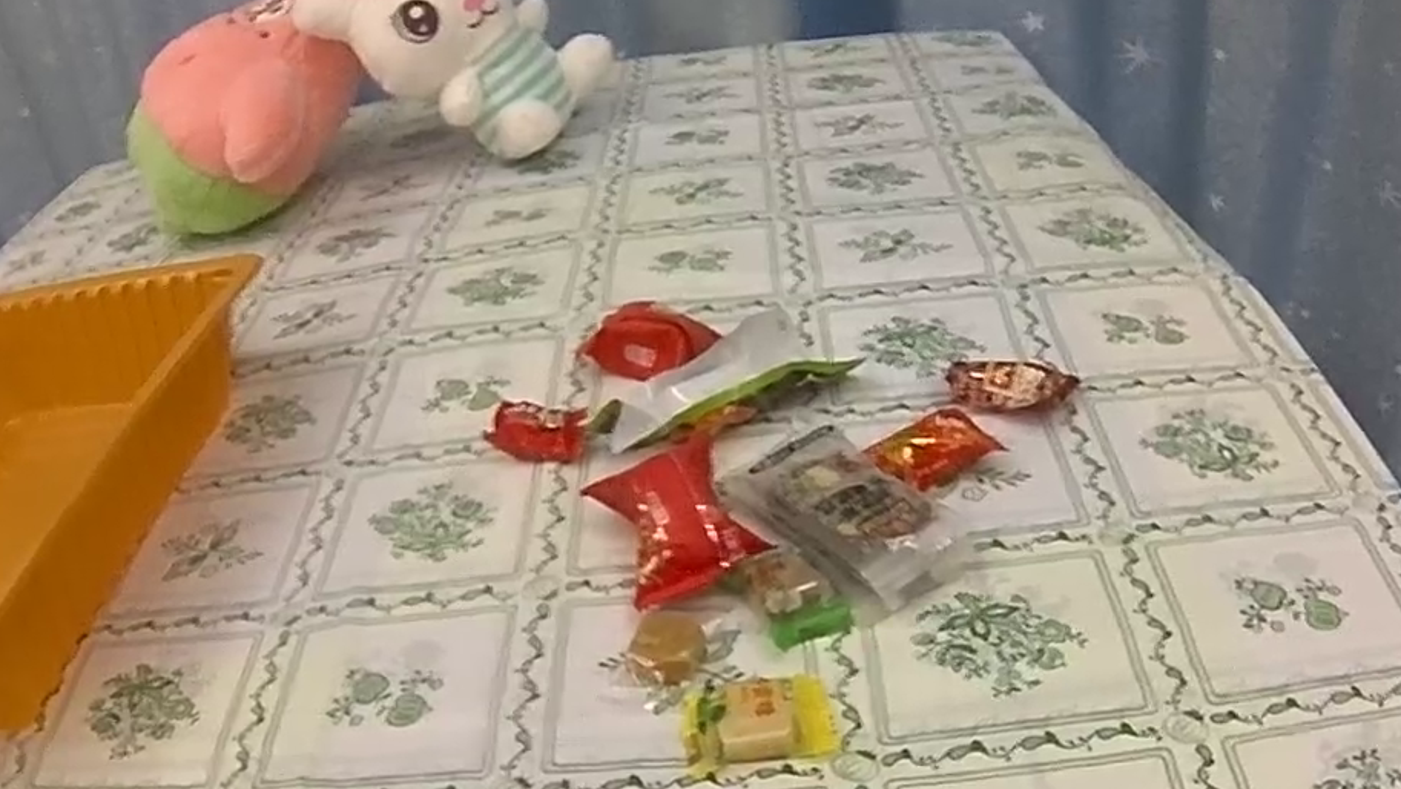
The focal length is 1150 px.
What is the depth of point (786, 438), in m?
0.449
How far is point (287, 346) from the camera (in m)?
0.534
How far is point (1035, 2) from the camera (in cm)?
83.1
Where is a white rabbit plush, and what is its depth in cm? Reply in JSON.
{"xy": [441, 28], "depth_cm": 61.5}
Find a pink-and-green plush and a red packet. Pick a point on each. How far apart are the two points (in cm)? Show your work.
Pink-and-green plush: pixel (244, 97), depth ≈ 57.7 cm
Red packet: pixel (671, 499), depth ≈ 37.9 cm
Gap across the image ≈ 37.5 cm
Depth gap = 57.7 − 37.9 = 19.8 cm
Distance = √(gap across the image² + depth gap²) = √(37.5² + 19.8²) = 42.4 cm
